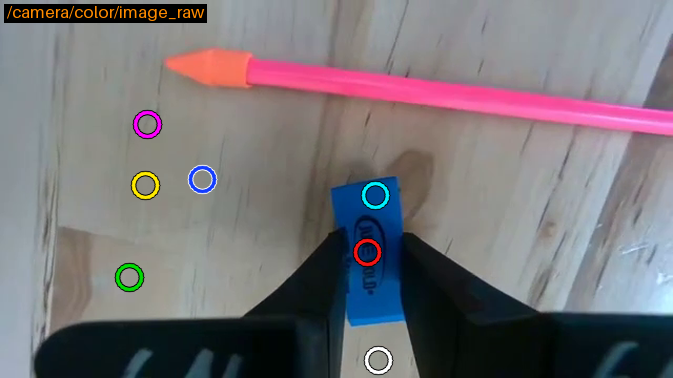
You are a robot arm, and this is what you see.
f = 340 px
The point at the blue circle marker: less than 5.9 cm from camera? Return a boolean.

false

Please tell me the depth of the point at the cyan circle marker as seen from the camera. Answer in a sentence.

It's about 9.6 cm away.

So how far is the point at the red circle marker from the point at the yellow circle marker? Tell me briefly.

roughly 7.4 cm

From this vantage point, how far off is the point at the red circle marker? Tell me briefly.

9.7 cm from the camera.

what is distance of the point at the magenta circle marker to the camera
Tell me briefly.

Maybe 10.6 cm.

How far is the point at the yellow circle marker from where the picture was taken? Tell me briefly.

About 10.9 cm.

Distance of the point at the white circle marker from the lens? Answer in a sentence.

The depth is 12.0 cm.

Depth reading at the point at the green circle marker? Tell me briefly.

Estimated at 11.6 cm.

